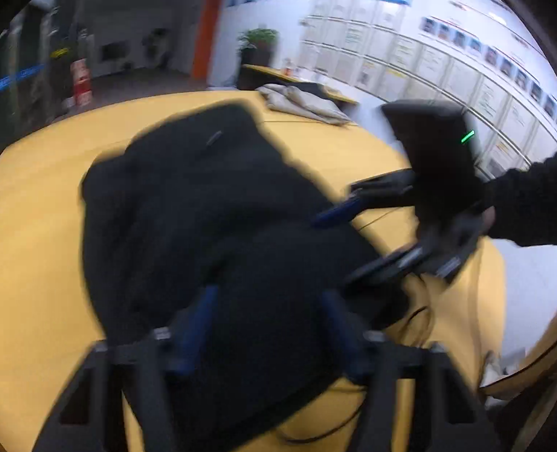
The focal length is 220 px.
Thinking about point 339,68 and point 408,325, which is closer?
point 408,325

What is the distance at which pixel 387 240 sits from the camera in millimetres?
342

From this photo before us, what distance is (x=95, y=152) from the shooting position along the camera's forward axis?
0.341 metres

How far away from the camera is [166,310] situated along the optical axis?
0.428 ft

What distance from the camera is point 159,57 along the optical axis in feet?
15.070

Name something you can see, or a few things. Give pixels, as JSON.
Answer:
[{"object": "black fleece garment", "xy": [211, 219]}, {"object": "dark sleeve", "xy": [526, 204]}, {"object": "yellow desk", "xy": [33, 212]}]

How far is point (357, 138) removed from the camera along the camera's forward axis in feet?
2.351

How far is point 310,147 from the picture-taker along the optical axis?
541mm

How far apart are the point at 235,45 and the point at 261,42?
1245 mm

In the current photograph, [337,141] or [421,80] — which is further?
[421,80]

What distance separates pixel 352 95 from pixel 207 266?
90.05 inches

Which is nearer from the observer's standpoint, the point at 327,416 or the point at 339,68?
the point at 327,416

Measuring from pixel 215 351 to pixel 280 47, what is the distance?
335.4 centimetres

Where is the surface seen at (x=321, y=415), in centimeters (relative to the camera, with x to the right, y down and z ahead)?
(4.1, 16.9, 14.5)

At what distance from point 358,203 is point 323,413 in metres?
0.199

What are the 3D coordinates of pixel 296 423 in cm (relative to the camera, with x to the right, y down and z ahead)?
(1.8, 17.0, 13.7)

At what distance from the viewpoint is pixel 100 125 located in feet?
1.423

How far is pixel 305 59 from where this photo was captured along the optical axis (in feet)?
6.957
